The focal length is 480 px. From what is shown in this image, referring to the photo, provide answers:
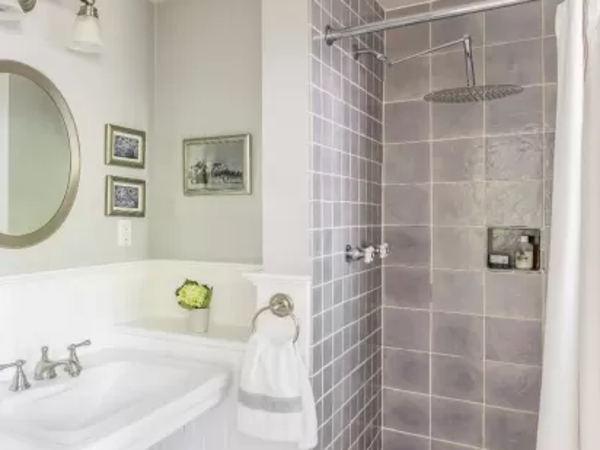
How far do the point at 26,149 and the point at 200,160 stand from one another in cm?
74

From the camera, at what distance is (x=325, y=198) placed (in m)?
1.78

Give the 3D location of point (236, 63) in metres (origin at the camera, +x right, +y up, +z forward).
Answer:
(-0.28, 0.70, 2.04)

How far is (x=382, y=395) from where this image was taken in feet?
8.35

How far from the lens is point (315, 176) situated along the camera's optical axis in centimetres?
169

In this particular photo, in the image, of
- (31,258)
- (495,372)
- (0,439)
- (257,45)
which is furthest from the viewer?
(495,372)

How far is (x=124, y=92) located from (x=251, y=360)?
1267mm

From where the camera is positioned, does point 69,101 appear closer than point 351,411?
Yes

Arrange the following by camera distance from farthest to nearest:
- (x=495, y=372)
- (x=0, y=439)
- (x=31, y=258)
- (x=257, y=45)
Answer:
1. (x=495, y=372)
2. (x=257, y=45)
3. (x=31, y=258)
4. (x=0, y=439)

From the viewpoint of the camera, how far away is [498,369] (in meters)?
2.36

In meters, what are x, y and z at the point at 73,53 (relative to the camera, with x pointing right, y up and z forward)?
(-0.88, 0.67, 1.74)

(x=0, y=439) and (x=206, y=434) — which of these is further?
(x=206, y=434)

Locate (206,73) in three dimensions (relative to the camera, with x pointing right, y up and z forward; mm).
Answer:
(-427, 676, 2093)

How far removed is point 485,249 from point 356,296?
674mm

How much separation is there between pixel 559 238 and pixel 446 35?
4.31ft

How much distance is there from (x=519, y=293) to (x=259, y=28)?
5.34ft

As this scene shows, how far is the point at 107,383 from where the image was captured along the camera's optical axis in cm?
163

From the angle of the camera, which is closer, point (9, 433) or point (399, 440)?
point (9, 433)

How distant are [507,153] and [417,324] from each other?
0.89 meters

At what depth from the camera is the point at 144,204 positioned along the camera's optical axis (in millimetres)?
2128

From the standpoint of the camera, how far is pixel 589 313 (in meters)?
1.48

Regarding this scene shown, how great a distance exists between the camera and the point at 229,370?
5.70 ft

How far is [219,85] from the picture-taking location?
207cm
